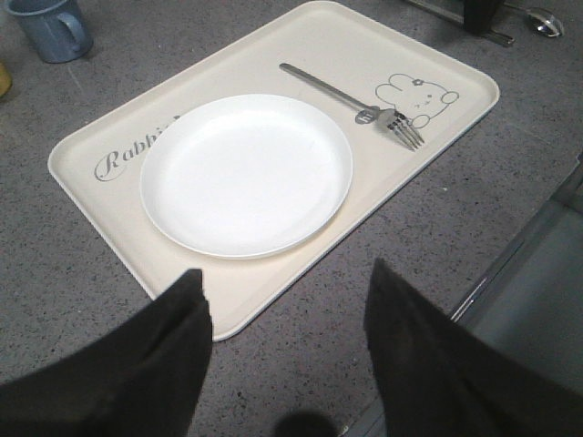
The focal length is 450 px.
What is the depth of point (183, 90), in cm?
48.3
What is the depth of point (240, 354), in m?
0.307
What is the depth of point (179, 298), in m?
0.095
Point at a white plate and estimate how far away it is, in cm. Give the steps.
Position in the image: (248, 175)
Edge pixels: (141, 176), (351, 176)
Size in pixels = 351 − 141 = 210 px
Actual size ≈ 18.1 cm
Depth = focal length × actual size ÷ size in pixels = 450 × 18.1 ÷ 210 = 38.8 cm
